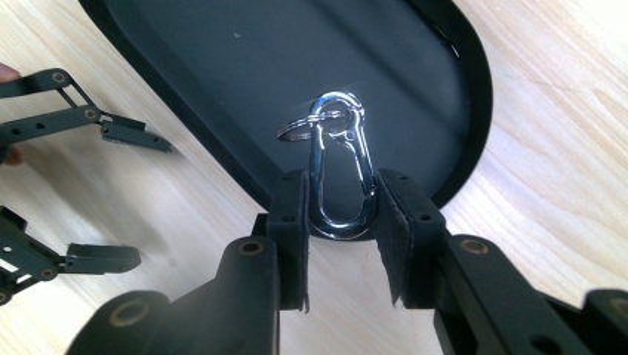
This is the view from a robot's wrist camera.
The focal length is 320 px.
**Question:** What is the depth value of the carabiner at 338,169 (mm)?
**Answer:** about 209 mm

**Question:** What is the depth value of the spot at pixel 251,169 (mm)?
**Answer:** about 215 mm

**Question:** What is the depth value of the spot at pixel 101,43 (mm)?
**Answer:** about 223 mm

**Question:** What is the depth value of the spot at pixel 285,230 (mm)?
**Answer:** about 76 mm

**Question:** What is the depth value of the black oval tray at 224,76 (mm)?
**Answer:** about 214 mm

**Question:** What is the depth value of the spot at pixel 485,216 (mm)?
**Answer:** about 204 mm

